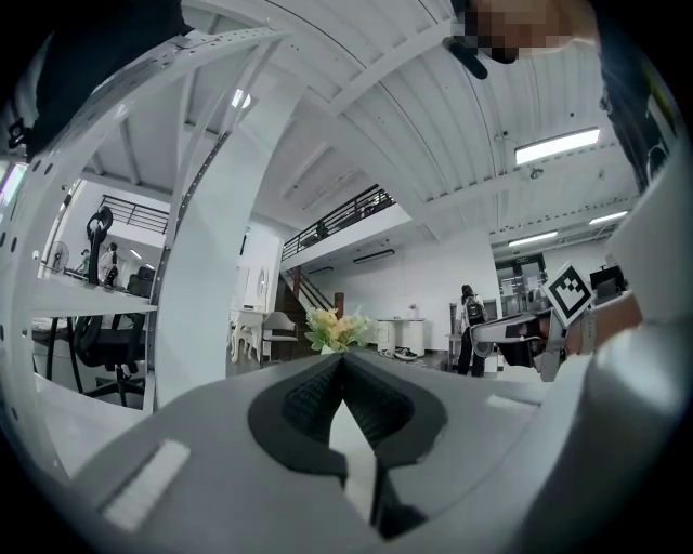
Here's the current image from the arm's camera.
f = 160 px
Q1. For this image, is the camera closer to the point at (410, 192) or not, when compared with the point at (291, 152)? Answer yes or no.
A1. yes

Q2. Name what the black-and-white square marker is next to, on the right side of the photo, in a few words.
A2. A person's arm

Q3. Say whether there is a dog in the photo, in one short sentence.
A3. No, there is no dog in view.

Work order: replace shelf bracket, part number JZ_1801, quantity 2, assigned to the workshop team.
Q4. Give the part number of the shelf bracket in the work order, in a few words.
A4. JZ_1801

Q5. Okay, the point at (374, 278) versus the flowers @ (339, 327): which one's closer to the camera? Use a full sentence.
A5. Weighing the point at (374, 278) against the flowers @ (339, 327) for camera distance, the nearer is the flowers @ (339, 327).

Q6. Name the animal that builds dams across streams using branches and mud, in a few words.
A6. The beaver

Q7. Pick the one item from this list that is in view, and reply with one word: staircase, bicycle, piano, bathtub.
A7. Staircase

